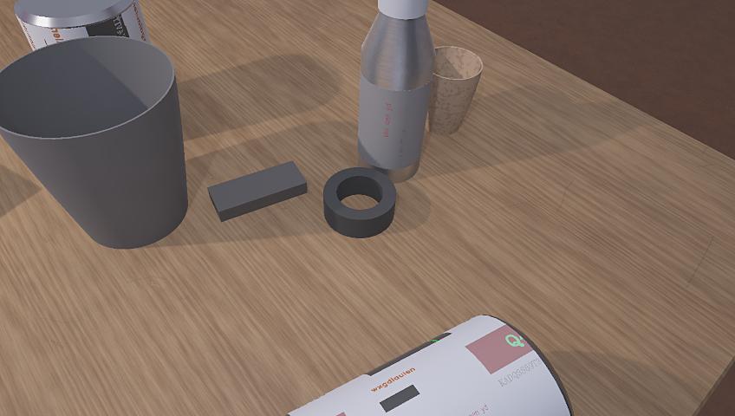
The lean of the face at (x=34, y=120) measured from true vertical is 7 deg.
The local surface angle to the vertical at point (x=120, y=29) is 0 deg.
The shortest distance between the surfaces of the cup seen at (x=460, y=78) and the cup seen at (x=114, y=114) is 17.9 centimeters.
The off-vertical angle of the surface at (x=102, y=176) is 7 deg.
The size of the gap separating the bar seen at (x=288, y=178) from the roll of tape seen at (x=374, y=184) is 1.6 centimeters.
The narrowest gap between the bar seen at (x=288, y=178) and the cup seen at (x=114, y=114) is 1.3 centimeters.
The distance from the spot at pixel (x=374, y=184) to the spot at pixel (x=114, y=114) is 18.1 centimeters.
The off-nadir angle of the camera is 42 deg.
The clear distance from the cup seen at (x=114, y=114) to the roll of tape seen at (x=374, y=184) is 9.1 centimeters.
